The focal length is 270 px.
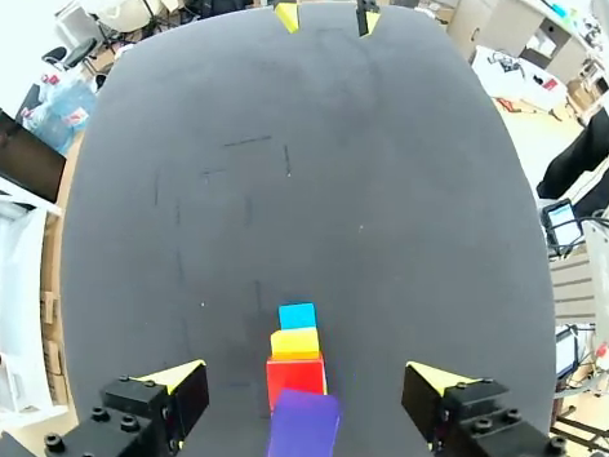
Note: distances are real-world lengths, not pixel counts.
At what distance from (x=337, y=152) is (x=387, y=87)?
14.5 centimetres

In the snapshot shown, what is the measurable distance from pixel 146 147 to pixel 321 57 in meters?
0.285

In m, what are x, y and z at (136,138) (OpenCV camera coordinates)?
(-0.242, -0.139, 0.326)

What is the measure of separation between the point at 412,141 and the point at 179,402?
341 mm

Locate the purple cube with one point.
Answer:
(303, 429)

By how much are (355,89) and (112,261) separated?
38.4 cm

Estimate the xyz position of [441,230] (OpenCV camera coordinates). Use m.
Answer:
(0.152, -0.002, 0.275)

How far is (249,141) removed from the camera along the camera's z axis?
0.312 meters

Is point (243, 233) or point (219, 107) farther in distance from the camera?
point (219, 107)

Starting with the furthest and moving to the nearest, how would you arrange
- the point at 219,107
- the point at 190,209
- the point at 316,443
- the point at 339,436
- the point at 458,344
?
the point at 219,107 > the point at 190,209 > the point at 458,344 > the point at 339,436 > the point at 316,443

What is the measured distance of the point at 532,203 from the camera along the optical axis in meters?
0.286

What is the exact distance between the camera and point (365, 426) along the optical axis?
0.216 meters

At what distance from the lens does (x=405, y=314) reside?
250 millimetres

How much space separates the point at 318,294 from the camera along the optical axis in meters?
0.258

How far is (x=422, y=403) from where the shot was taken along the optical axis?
7.8 cm

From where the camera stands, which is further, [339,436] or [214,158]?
[214,158]

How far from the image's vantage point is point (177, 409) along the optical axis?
71mm

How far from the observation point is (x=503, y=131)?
1.053 feet
